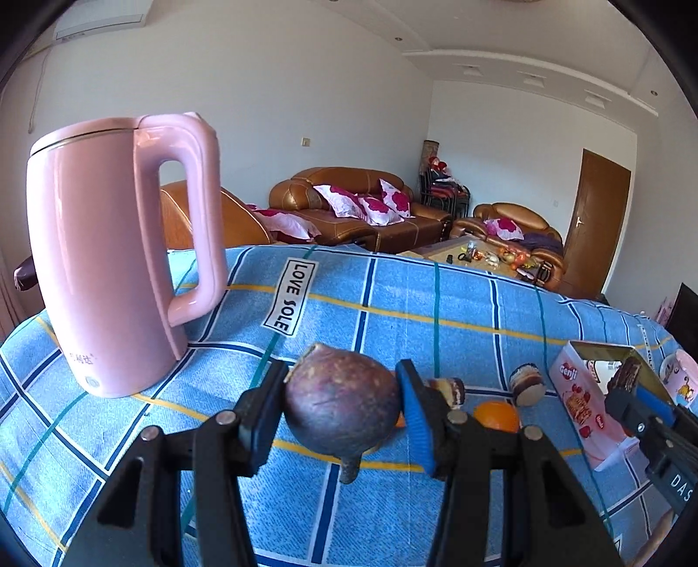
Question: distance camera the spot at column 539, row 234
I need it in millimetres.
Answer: 2675

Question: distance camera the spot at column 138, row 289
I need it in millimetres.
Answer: 160

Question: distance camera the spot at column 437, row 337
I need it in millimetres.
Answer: 262

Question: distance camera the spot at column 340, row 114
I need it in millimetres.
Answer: 2446

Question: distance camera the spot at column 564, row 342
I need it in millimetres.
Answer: 258

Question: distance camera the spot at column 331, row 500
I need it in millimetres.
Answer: 127

